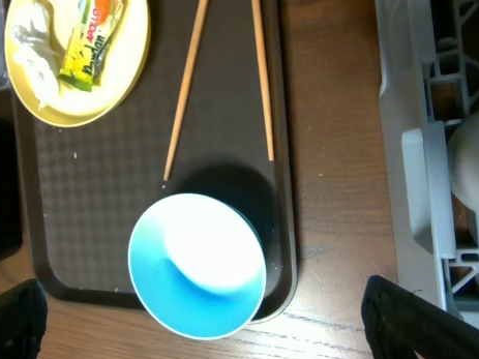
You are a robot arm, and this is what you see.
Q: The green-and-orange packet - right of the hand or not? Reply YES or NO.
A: NO
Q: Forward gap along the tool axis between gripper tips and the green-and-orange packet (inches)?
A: ~11.3in
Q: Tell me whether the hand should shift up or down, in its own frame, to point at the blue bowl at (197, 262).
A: down
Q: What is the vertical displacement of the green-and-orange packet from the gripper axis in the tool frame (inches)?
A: 1.7in up
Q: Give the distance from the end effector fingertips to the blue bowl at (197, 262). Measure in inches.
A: ~8.7in
